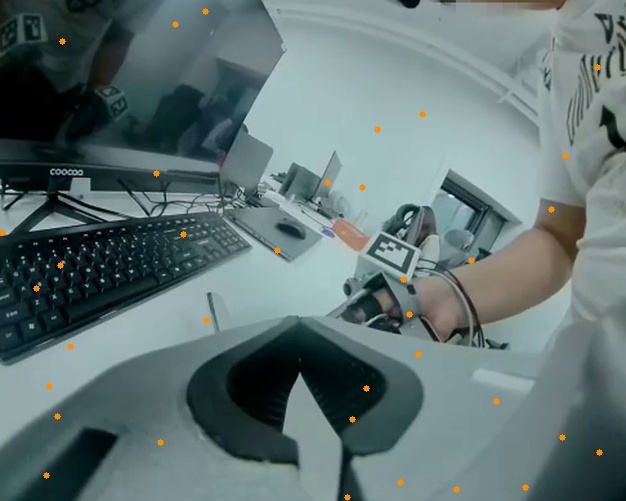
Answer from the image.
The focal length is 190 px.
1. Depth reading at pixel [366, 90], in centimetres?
181.7
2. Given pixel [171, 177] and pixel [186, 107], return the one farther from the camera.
pixel [171, 177]
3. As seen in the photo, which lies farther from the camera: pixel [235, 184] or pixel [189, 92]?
pixel [235, 184]
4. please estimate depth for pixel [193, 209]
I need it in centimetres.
45.6
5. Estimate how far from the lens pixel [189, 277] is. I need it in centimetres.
26.8
